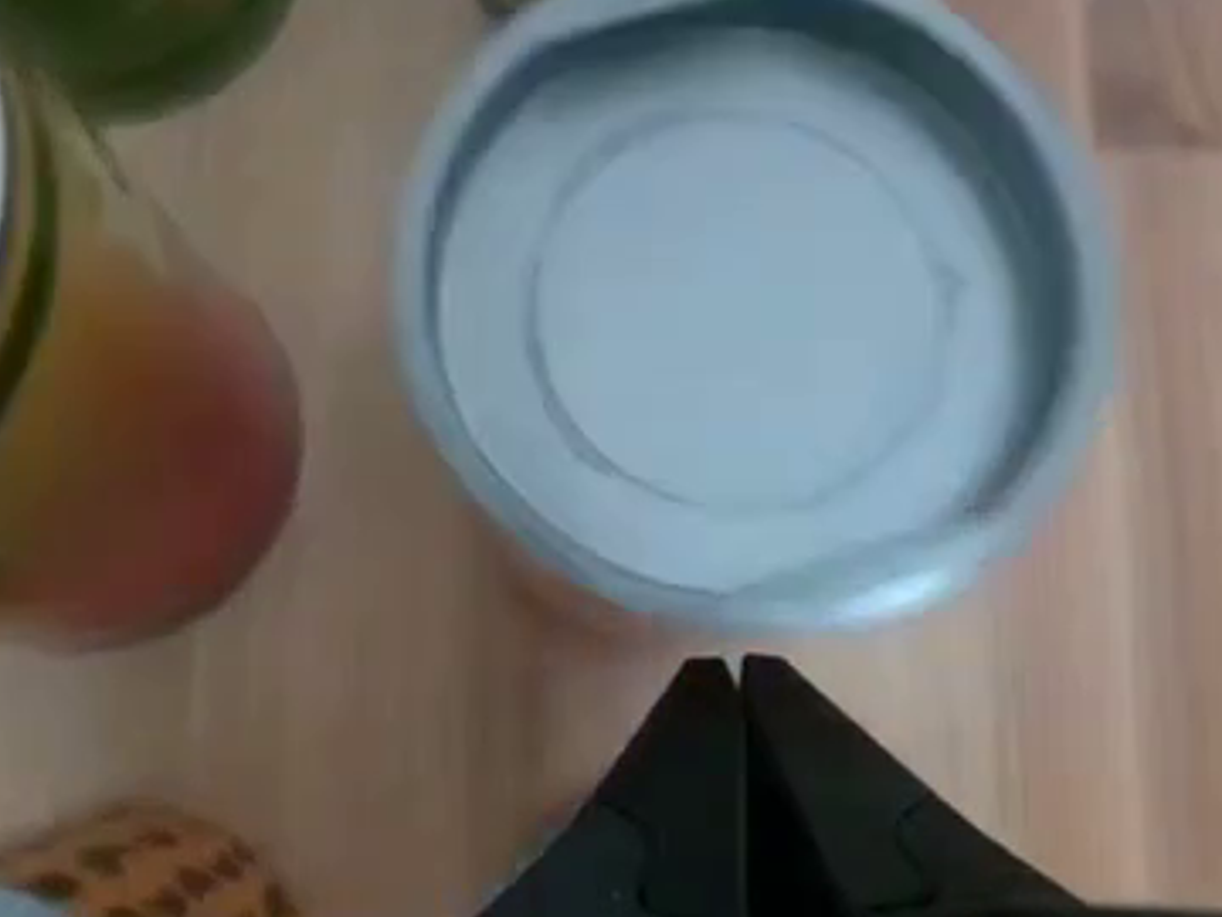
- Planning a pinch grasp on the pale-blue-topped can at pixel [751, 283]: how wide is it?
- 6.5cm
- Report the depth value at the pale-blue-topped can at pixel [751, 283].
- 10.4cm
